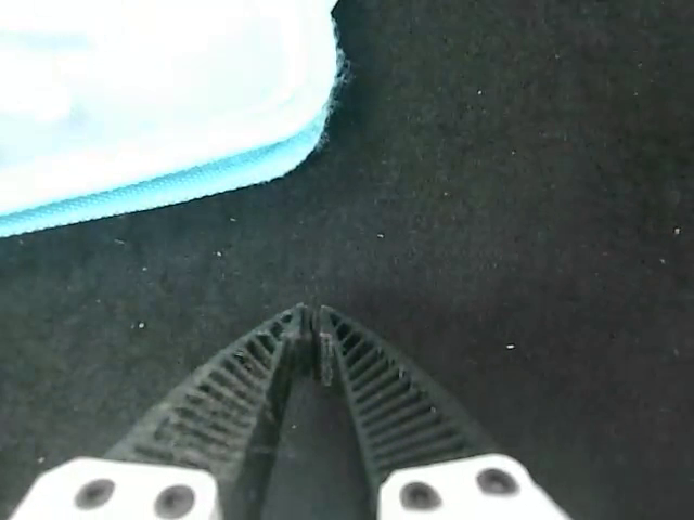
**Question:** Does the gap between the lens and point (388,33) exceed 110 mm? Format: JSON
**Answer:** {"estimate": true}

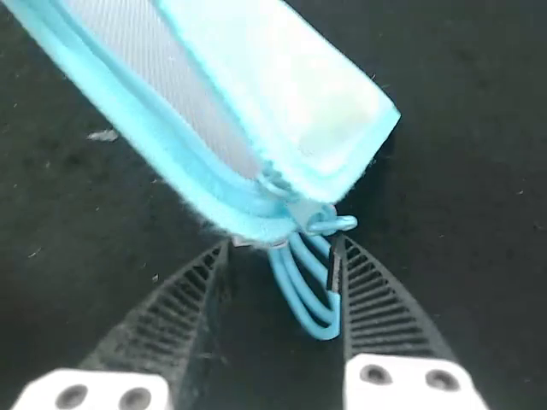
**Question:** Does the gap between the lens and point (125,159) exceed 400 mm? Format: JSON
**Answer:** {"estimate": false}

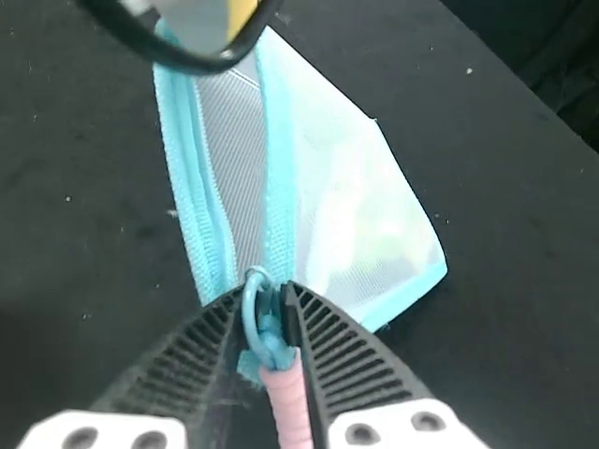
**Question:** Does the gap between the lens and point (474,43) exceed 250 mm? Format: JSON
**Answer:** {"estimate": true}

